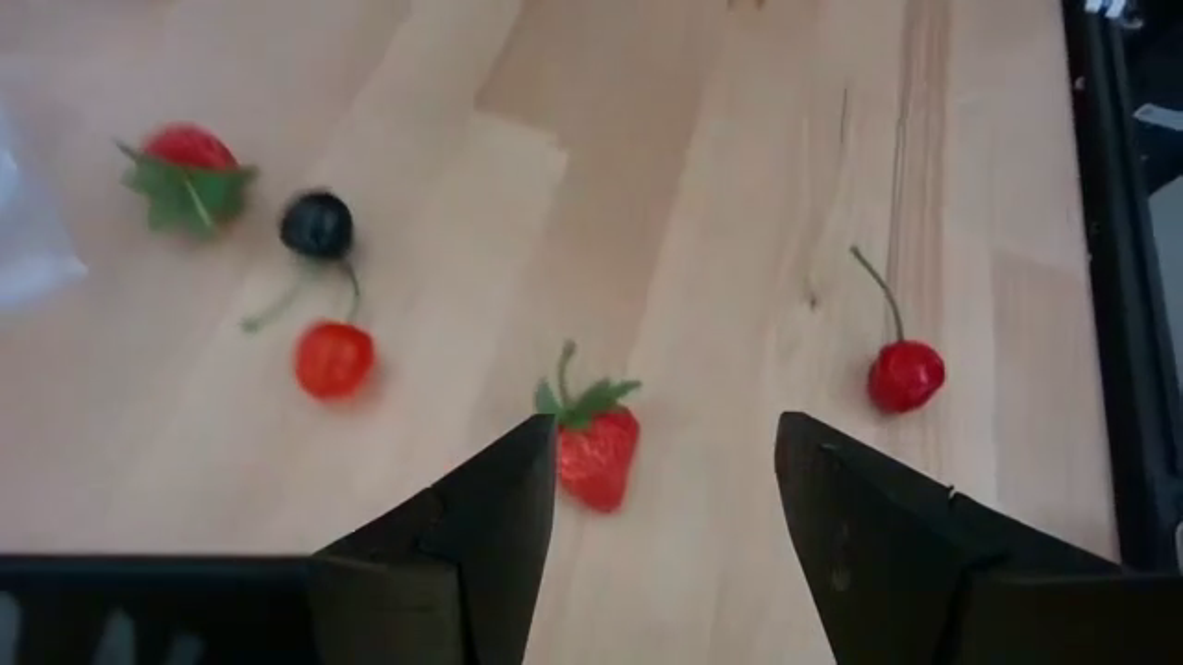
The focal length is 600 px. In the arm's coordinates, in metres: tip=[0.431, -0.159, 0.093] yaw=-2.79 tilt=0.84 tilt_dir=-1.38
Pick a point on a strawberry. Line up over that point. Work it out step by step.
Strawberry: at (596, 449)
Where the gripper would land: (580, 531)
Gap right in the image ≈ -0.001 m
Gap up in the image ≈ 0.018 m
Image right, in the arm's axes = (cos(yaw), sin(yaw)) = (cos(-2.79), sin(-2.79)) = (-0.939, -0.344)
Image up, in the arm's axes = (-sin(yaw), cos(yaw)) = (0.344, -0.939)
Move = gap right * image right + gap up * image up = -0.001 * (-0.939, -0.344) + 0.018 * (0.344, -0.939) = (0.007, -0.017) m
Target = tip + move = (0.431, -0.159) + (0.007, -0.017) = (0.438, -0.176) m
Length of the move = sqrt(0.007^2 + (-0.017)^2) = 0.018 m
Lined up to begin with (within 0.02 m)? 0.018 < 0.02, so yes
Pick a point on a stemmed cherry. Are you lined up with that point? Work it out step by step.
Stemmed cherry: at (904, 372)
Where the gripper would land: (580, 531)
Gap right in the image ≈ 0.112 m
Gap up in the image ≈ 0.054 m
Image right, in the arm's axes = (cos(yaw), sin(yaw)) = (cos(-2.79), sin(-2.79)) = (-0.939, -0.344)
Image up, in the arm's axes = (-sin(yaw), cos(yaw)) = (0.344, -0.939)
Move = gap right * image right + gap up * image up = 0.112 * (-0.939, -0.344) + 0.054 * (0.344, -0.939) = (-0.087, -0.089) m
Target = tip + move = (0.431, -0.159) + (-0.087, -0.089) = (0.344, -0.248) m
Length of the move = sqrt((-0.087)^2 + (-0.089)^2) = 0.124 m
Lined up (within 0.02 m)? 0.124 >= 0.02, so no
